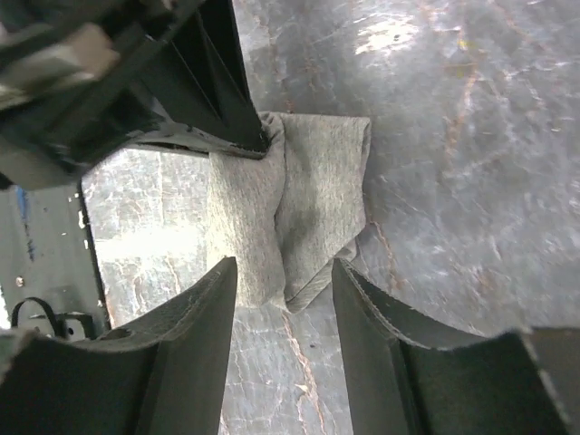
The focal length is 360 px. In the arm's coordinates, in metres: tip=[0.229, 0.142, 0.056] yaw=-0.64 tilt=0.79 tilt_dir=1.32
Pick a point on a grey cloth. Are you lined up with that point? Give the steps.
Grey cloth: at (286, 210)
Spot straight below the gripper: (311, 248)
Offset right in the picture ~ -0.014 m
Offset up in the picture ~ 0.019 m
Picture right, in the arm's axes = (cos(yaw), sin(yaw)) = (cos(-0.64), sin(-0.64)) = (0.802, -0.597)
Picture up, in the arm's axes = (-sin(yaw), cos(yaw)) = (0.597, 0.802)
Move = offset right * picture right + offset up * picture up = -0.014 * (0.802, -0.597) + 0.019 * (0.597, 0.802) = (0.000, 0.024) m
New position = tip + move = (0.229, 0.142) + (0.000, 0.024) = (0.229, 0.166) m
Distance to move = sqrt(0.000**2 + 0.024**2) = 0.024 m
Lined up (within 0.02 m)? 0.024 >= 0.02, so no
